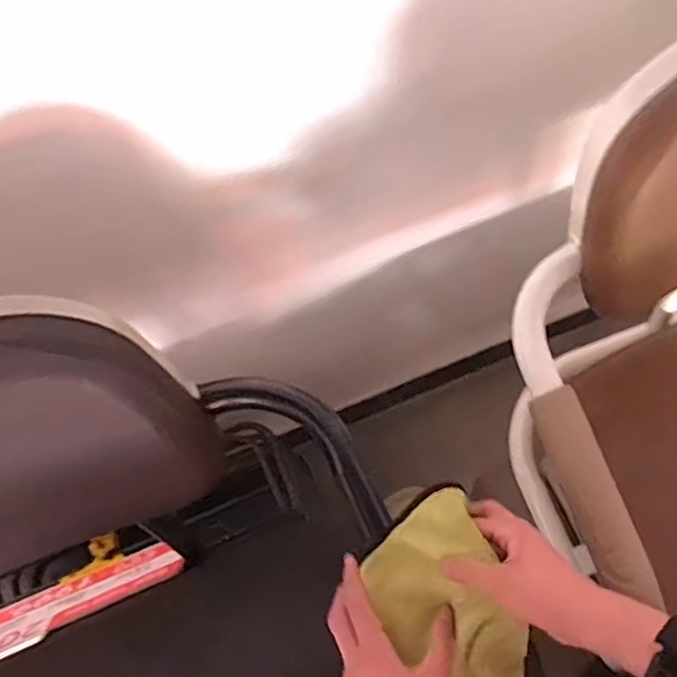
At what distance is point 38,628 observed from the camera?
2.919ft

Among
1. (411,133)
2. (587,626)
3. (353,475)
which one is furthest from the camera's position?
(411,133)

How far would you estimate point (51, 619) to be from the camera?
89.5 cm

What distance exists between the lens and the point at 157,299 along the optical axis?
3.445 feet

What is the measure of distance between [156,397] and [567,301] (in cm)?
42.3

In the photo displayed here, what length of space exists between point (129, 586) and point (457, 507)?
60.3 centimetres

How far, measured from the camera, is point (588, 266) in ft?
2.092

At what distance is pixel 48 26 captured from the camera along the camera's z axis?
50.03 inches

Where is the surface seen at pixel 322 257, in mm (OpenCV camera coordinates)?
(-16, -123, 1114)

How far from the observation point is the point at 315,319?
48.47 inches

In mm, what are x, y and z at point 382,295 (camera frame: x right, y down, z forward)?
(89, -70, 1215)

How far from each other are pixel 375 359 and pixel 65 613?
68.8 centimetres

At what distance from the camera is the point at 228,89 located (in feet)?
4.748

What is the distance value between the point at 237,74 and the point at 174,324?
0.643 metres

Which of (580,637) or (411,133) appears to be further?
(411,133)

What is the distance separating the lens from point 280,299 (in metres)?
1.159

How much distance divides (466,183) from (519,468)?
0.448 meters

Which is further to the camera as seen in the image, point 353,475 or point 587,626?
point 353,475

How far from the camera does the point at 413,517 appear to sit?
53.0cm

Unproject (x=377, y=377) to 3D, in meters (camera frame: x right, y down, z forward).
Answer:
(0.089, 0.088, 1.351)

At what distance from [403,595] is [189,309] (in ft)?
2.183

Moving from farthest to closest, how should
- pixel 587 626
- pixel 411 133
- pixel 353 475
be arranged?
1. pixel 411 133
2. pixel 353 475
3. pixel 587 626

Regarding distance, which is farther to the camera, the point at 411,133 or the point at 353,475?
the point at 411,133
